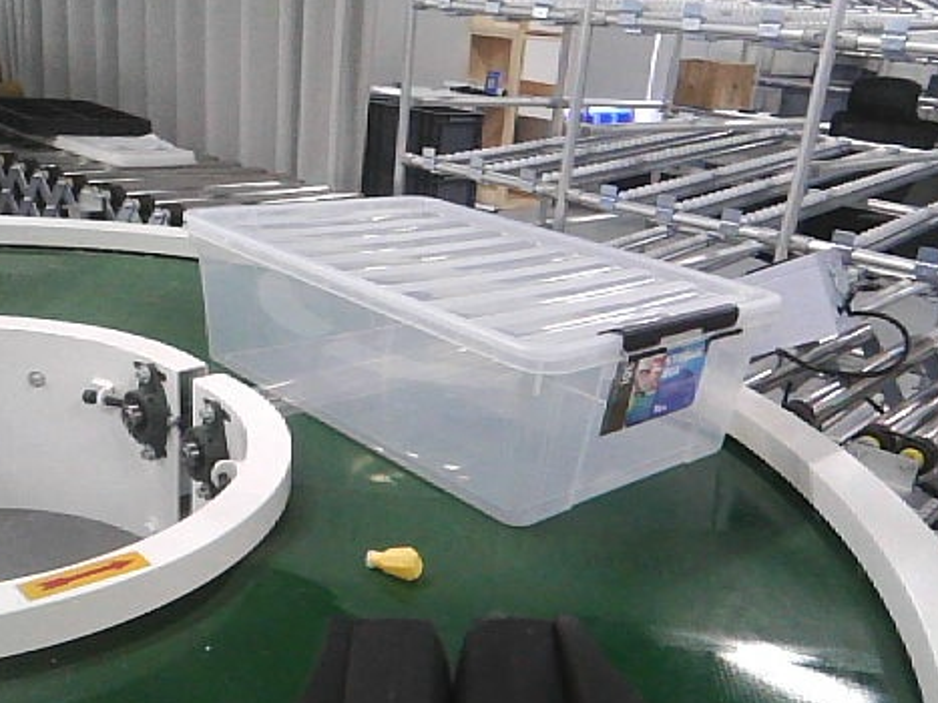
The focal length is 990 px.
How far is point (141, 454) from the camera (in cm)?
111.1
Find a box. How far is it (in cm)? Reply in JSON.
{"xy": [479, 346], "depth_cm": 81.7}
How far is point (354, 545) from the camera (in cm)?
81.4
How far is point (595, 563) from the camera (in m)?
0.82
